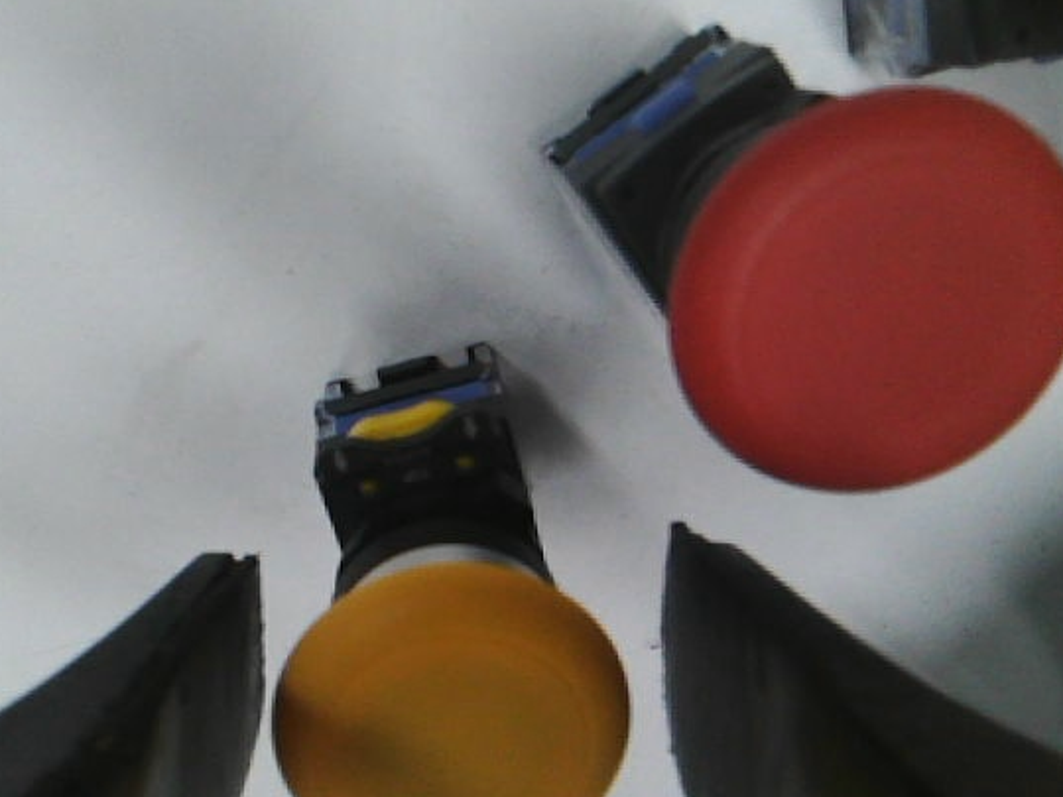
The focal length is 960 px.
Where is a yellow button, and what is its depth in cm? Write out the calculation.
Pixel: (451, 705)
Endpoints: (274, 717), (626, 717)
Apparent span = 626 − 274 = 352 px
Real span ≈ 3.8 cm
Distance from the camera = focal length × real span ÷ apparent span = 960 × 3.8 ÷ 352 = 10.4 cm
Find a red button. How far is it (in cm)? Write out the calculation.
Pixel: (876, 296)
Endpoints: (745, 154), (1013, 423)
Apparent span = √((1013 − 745)² + (423 − 154)²) = 380 px
Real span ≈ 3.7 cm
Distance from the camera = focal length × real span ÷ apparent span = 960 × 3.7 ÷ 380 = 9.3 cm
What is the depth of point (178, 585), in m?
0.109
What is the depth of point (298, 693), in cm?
10.1
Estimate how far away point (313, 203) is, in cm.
15.6
